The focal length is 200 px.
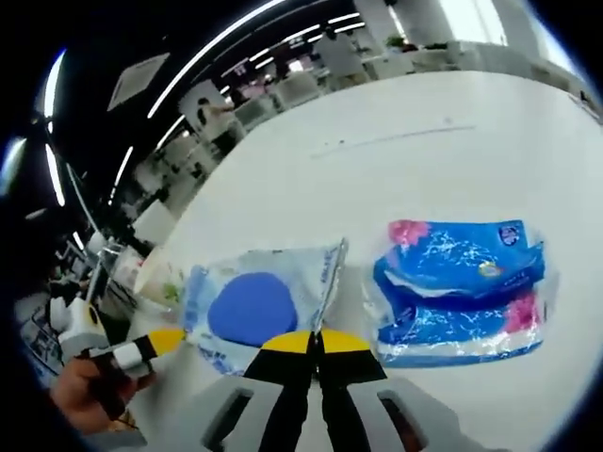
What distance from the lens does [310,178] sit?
0.292 m

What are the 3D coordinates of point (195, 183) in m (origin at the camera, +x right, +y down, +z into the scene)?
(-2.421, -1.100, 3.594)

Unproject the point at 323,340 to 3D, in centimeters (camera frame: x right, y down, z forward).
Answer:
(0.7, 5.4, 9.2)

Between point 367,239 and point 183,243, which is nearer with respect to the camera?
point 367,239

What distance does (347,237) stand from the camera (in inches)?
7.42

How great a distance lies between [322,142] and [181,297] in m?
0.362

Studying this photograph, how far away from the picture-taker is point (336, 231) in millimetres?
200

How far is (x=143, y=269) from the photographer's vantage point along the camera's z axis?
0.206 metres

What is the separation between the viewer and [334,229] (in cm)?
20.4

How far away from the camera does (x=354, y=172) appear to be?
0.250 m

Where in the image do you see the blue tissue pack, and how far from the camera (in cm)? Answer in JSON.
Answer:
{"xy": [463, 287], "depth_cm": 9.1}

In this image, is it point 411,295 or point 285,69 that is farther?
point 285,69

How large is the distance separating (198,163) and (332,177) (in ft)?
12.975

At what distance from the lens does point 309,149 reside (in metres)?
0.368

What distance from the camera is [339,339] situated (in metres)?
0.092

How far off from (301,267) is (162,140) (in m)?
4.987

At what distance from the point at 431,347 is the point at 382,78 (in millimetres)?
3116

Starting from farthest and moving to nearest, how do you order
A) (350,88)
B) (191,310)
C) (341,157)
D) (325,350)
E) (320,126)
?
(350,88) → (320,126) → (341,157) → (191,310) → (325,350)
